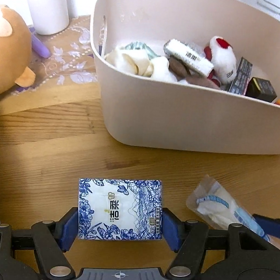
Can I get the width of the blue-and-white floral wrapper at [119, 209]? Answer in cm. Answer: I'd say 5.5 centimeters.
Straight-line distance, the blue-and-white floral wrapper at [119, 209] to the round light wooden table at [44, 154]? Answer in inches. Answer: roughly 4.5 inches
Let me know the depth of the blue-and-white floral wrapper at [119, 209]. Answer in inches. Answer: Approximately 5.1 inches.
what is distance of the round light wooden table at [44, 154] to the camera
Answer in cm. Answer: Looks like 20.1 centimeters.
